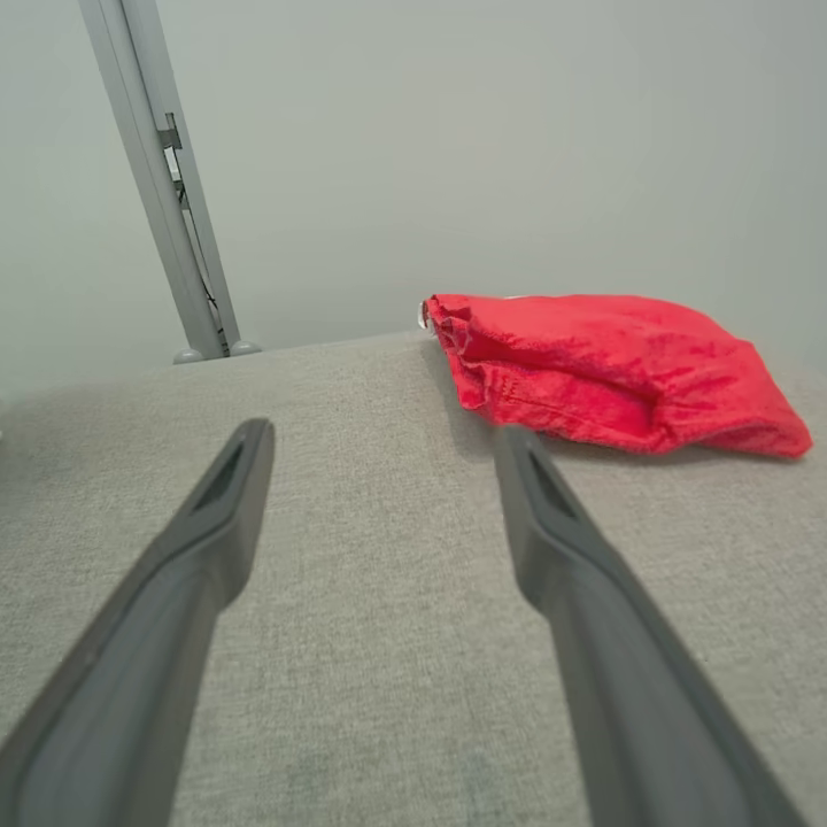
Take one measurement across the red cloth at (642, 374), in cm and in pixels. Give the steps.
Real size ≈ 15.0 cm
Edge pixels: (451, 370), (770, 377)
Size in the image = √((770 - 451)² + (377 - 370)²) = 319 px
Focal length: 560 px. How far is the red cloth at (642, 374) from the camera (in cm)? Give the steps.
Depth = focal length · real size / size in the image = 560 · 15.0 / 319 = 26.3 cm
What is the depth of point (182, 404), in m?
0.337
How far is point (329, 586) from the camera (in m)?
0.208
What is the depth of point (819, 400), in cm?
29.9
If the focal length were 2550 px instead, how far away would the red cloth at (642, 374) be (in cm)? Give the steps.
Depth = focal length · real size / size in the image = 2550 · 15.0 / 319 = 119.9 cm
